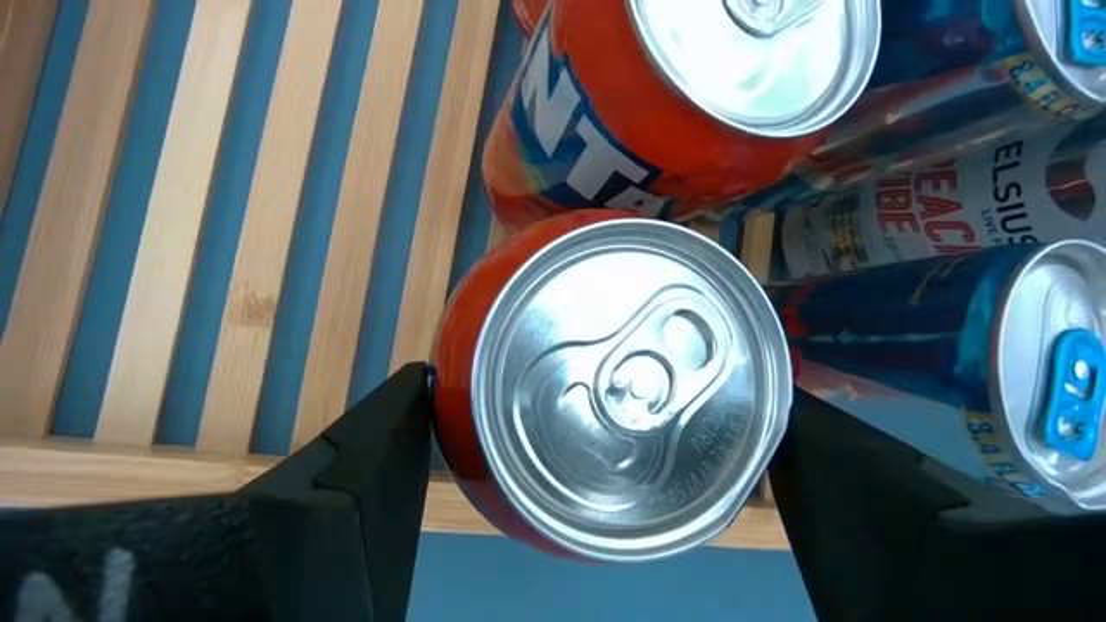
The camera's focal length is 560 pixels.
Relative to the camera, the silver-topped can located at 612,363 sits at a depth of 8.5 cm.
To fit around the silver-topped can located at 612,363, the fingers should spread 5.7 cm.
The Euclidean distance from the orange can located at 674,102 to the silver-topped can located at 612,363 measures 4.8 cm.
